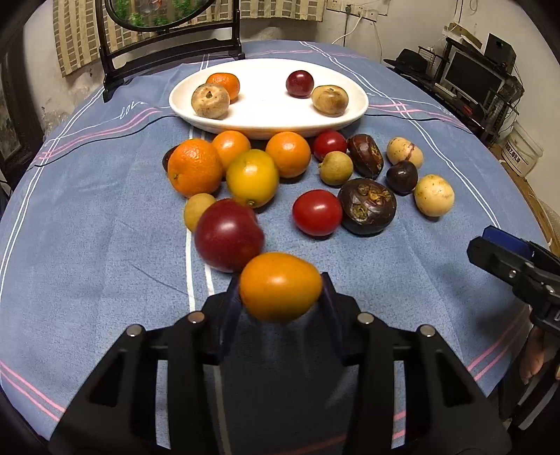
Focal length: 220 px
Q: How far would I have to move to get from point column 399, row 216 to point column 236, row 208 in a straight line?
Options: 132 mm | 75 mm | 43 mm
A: 132 mm
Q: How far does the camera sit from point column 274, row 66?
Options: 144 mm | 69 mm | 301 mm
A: 301 mm
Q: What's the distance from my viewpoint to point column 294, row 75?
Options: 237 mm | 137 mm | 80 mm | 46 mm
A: 237 mm
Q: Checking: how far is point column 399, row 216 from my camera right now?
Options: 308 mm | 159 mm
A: 159 mm
